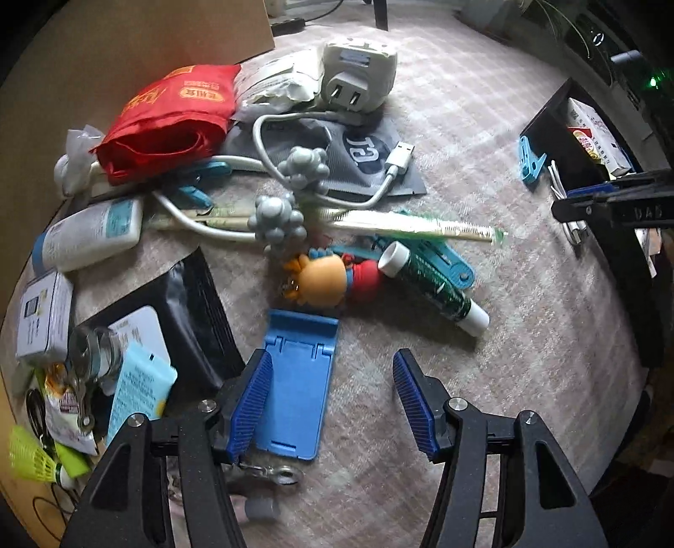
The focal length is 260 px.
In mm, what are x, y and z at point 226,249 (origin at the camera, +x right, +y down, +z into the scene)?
(-56, -16, 124)

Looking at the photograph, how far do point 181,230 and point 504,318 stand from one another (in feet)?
0.630

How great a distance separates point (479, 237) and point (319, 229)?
0.084 meters

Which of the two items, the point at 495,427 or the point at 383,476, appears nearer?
the point at 495,427

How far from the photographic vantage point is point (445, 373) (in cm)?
11.6

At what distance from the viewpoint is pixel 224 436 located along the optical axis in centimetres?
6.1

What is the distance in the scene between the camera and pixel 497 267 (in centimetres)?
13.5

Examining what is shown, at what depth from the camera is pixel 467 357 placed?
12.0 cm

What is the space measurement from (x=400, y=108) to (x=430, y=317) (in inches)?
5.78

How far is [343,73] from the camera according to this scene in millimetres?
124

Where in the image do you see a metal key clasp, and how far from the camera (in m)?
(270, 472), 0.095 m

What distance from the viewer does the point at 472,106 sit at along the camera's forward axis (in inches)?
6.73

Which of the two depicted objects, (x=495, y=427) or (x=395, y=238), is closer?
(x=495, y=427)

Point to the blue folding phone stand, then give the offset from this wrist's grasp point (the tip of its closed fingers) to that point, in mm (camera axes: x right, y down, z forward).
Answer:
(295, 380), offset (-17, 9, -22)

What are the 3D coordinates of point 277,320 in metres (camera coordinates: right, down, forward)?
(-0.026, 0.018, 0.115)

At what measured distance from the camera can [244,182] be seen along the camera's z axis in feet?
0.442

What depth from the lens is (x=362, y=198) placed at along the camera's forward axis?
0.441 feet

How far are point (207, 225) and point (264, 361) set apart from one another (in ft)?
0.248

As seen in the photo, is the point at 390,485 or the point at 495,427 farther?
the point at 390,485
